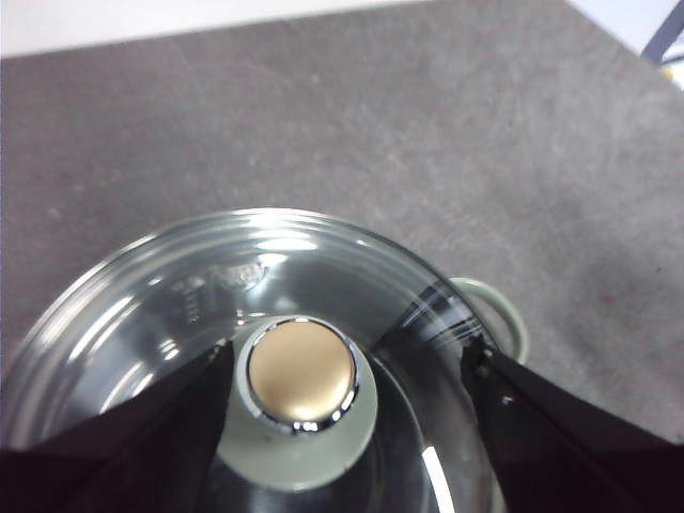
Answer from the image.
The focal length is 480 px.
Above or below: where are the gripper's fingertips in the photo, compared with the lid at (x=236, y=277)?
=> below
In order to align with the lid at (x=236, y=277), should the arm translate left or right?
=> left
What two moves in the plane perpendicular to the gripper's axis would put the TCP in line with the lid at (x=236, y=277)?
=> 65mm to the left, 36mm down
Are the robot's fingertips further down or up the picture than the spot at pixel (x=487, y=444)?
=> up
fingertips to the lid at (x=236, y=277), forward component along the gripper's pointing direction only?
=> 141mm
